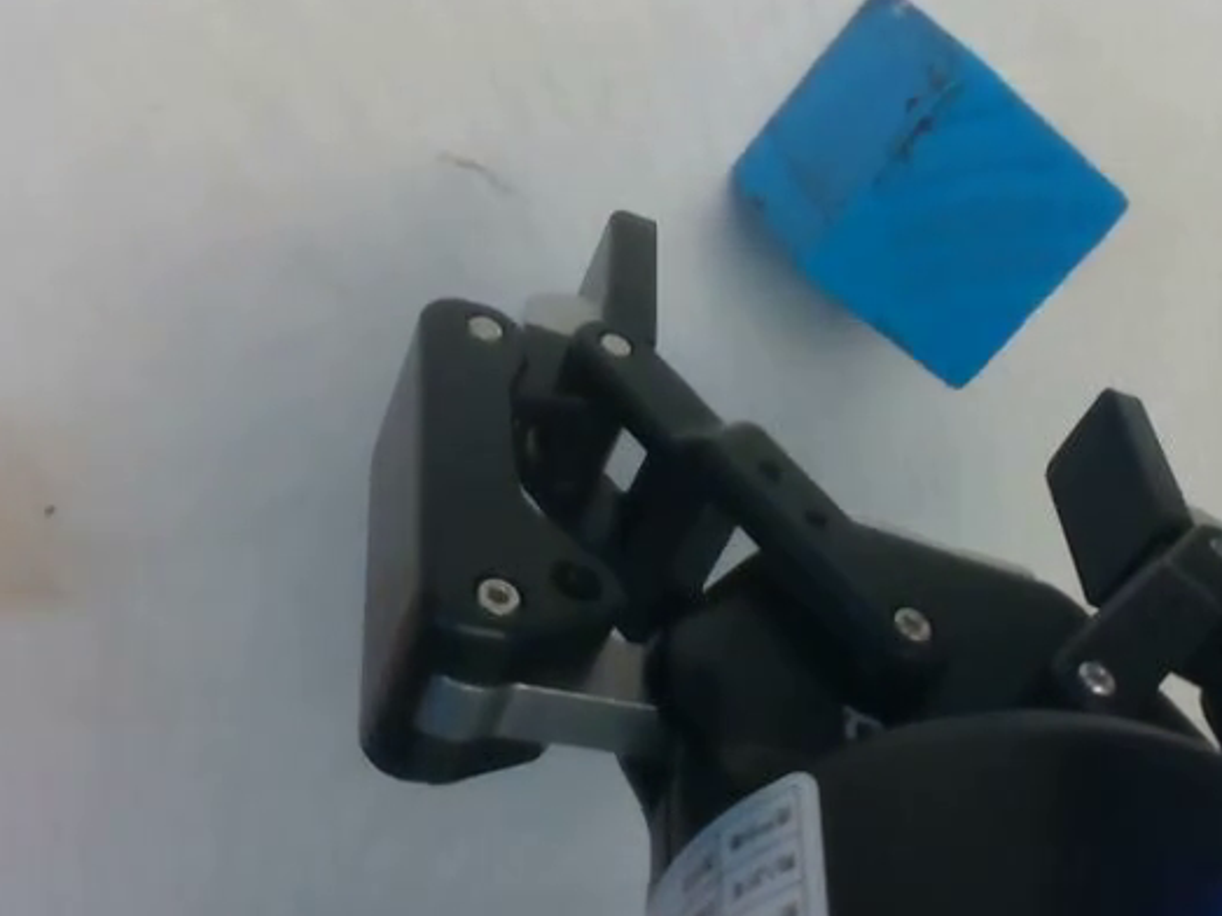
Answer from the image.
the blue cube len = 67 mm.
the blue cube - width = 48 mm.
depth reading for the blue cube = 259 mm.
